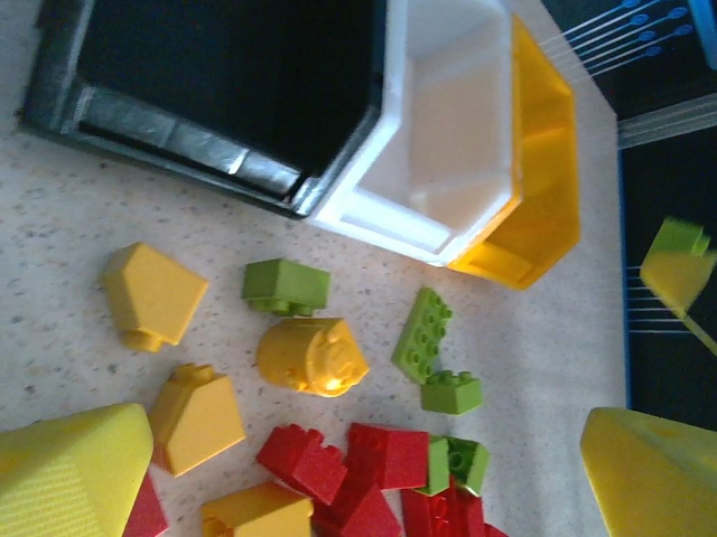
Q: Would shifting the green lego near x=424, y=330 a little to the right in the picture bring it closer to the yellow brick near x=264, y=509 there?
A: no
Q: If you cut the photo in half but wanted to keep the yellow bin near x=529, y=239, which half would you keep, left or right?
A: right
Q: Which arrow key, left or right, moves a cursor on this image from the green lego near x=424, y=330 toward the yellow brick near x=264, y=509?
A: left
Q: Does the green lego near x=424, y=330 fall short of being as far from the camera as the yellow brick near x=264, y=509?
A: no
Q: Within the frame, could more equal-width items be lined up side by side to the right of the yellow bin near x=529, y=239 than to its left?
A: no
